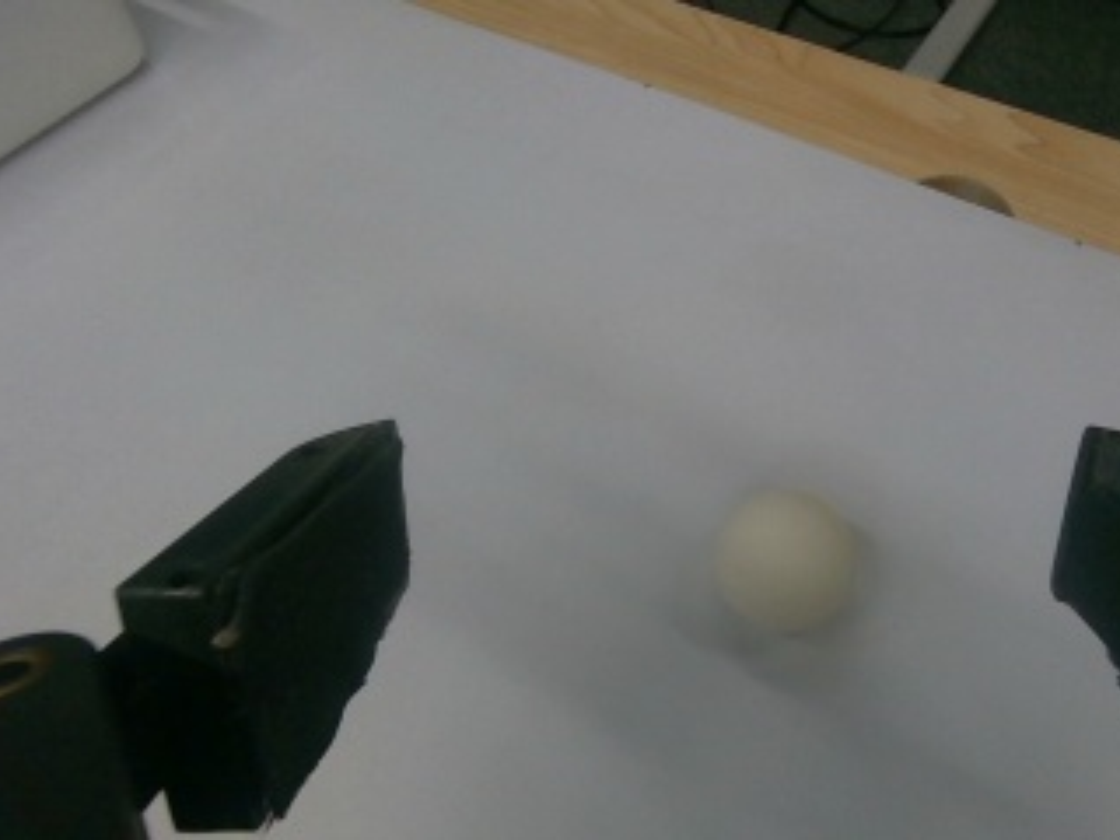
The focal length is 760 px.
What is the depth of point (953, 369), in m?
0.276
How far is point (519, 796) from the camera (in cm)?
20.5
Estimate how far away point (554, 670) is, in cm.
22.2
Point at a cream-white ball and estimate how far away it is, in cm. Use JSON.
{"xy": [785, 551], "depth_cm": 20.1}
